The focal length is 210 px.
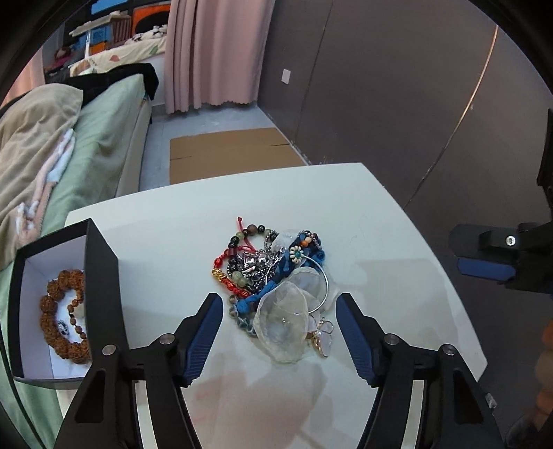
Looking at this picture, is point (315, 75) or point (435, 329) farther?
point (315, 75)

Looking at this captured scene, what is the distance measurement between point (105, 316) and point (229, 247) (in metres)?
0.118

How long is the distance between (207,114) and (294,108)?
0.678m

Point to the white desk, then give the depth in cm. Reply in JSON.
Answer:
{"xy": [374, 214], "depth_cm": 24.9}

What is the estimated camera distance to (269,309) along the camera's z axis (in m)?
0.143

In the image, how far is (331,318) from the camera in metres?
0.162

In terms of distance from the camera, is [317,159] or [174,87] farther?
[174,87]

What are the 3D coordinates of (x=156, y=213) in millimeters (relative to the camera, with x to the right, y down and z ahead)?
(-127, -14, 202)

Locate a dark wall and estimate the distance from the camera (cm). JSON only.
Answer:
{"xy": [381, 86], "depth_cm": 55.1}

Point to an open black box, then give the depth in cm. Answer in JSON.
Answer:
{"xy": [99, 277], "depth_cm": 10.9}

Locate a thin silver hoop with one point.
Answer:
(323, 280)

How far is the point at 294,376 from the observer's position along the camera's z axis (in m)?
0.128

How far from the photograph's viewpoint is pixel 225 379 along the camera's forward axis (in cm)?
11.9

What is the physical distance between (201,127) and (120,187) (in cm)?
93.0

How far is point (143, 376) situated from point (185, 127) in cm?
145.3

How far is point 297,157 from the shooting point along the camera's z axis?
3.660 feet

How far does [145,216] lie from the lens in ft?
0.645

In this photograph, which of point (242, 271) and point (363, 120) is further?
point (363, 120)

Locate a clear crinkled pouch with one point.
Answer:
(282, 327)

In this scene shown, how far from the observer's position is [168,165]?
3.079 feet

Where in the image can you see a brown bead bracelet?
[63,317]

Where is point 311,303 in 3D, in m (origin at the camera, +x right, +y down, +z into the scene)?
(0.028, 0.064, 0.162)

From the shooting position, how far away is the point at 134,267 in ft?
0.524
